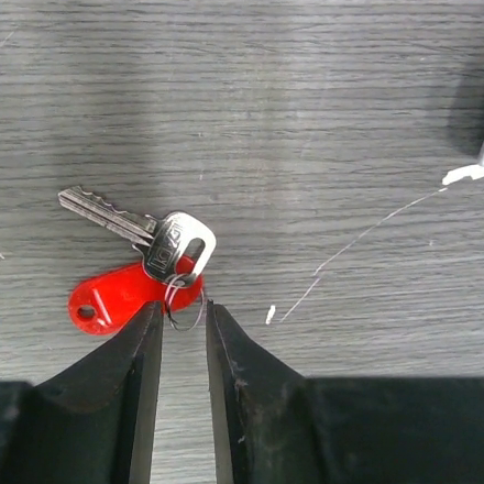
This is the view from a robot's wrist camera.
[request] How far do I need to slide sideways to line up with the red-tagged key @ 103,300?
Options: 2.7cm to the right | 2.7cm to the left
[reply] 2.7cm to the left
